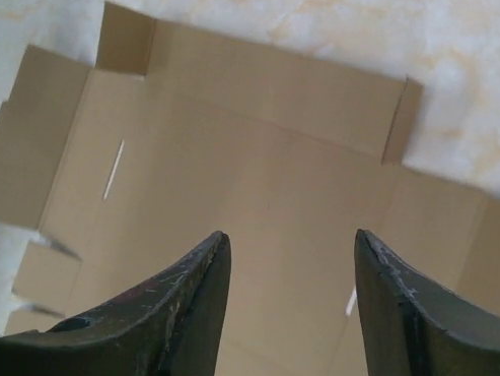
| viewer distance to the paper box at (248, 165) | 15 inches. |
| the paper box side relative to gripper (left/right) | Left. |
